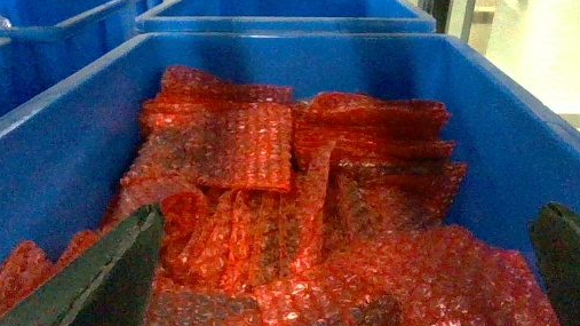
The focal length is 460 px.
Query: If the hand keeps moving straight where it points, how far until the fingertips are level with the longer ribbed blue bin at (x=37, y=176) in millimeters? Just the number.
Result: 152
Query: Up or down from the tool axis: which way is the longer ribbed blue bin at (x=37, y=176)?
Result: down
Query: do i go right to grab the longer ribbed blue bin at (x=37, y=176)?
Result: No.
